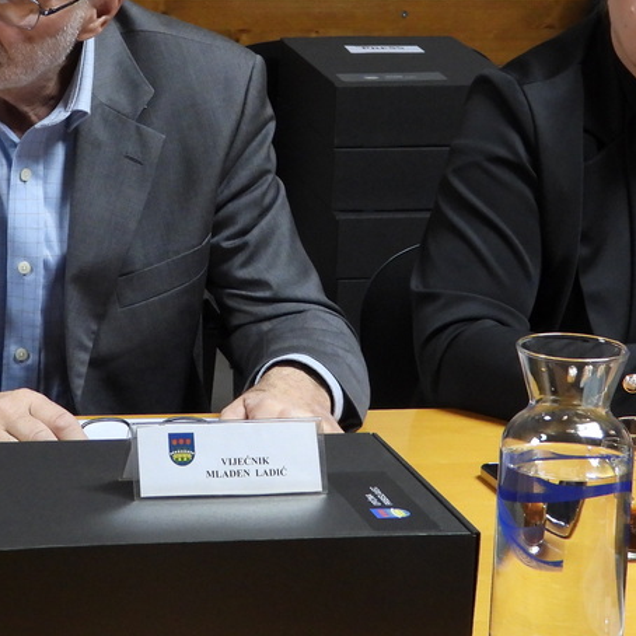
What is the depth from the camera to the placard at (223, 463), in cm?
211.0
